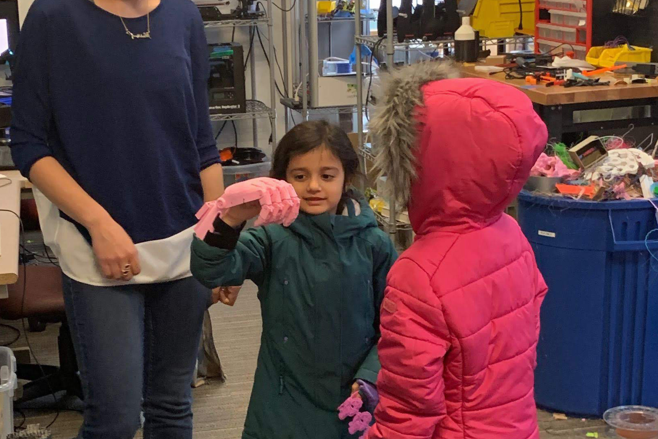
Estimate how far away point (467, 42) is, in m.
4.160
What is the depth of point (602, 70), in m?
3.627
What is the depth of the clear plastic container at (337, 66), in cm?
541.8
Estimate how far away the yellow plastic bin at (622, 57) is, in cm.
371.1
